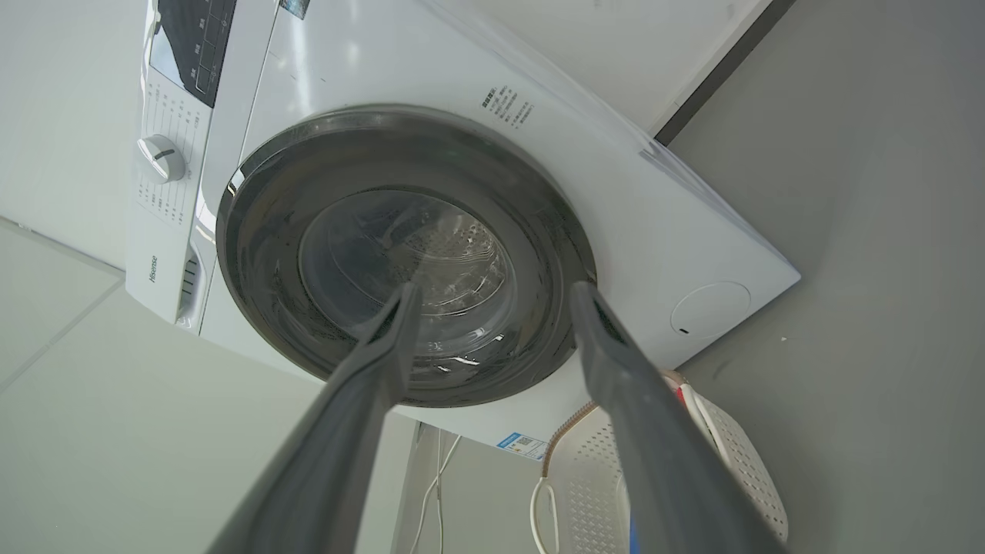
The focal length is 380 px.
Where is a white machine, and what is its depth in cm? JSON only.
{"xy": [381, 160], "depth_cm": 39.3}
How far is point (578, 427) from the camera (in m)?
0.622
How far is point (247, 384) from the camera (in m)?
1.272
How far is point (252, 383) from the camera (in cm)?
128.0
